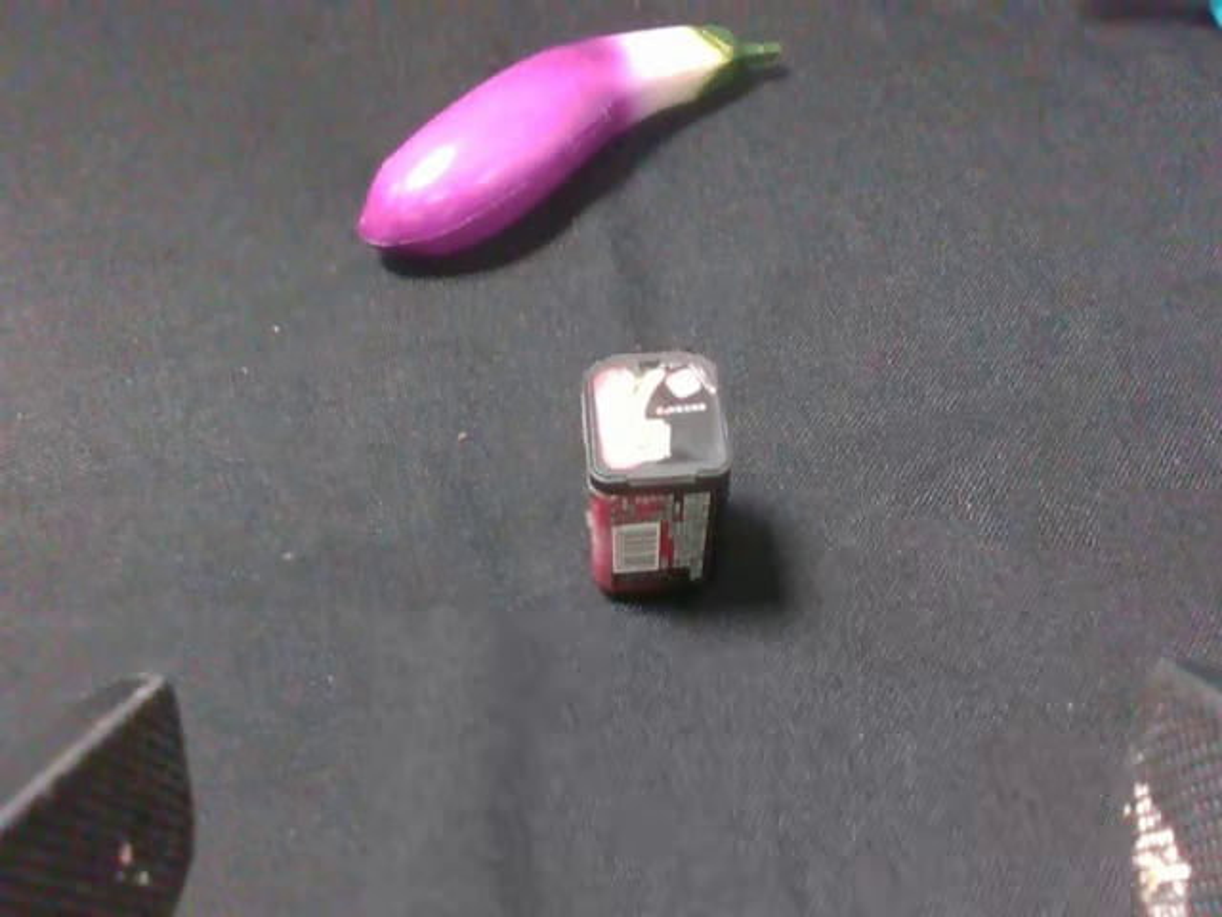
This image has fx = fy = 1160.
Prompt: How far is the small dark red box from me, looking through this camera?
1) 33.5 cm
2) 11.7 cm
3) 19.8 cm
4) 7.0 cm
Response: 1) 33.5 cm

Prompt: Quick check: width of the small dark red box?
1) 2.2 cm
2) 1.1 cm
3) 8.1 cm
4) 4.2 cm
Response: 4) 4.2 cm

